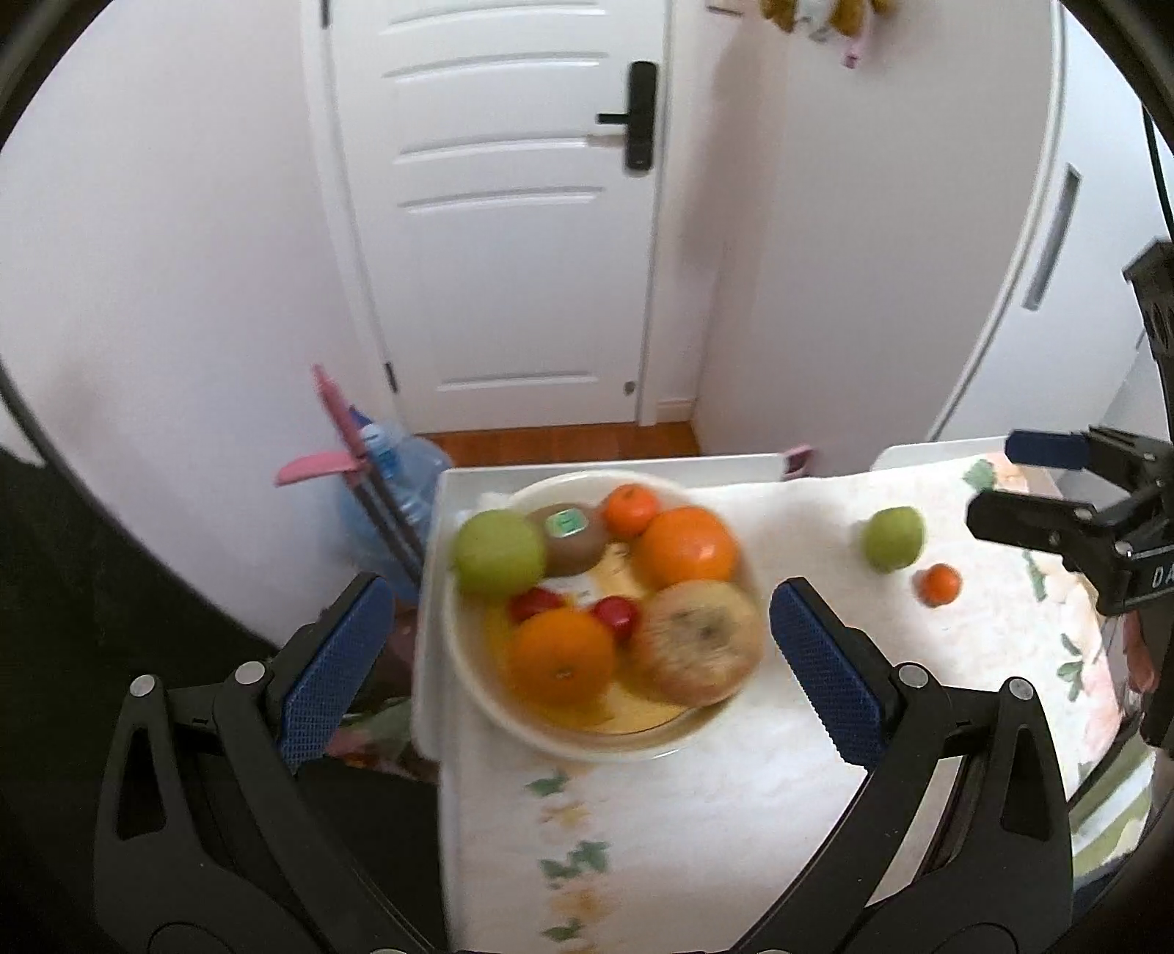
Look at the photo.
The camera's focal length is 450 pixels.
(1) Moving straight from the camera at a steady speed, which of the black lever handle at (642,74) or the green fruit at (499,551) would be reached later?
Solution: the black lever handle
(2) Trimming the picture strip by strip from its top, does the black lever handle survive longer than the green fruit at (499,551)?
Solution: no
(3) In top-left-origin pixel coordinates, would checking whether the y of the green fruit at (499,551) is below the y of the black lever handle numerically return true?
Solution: no
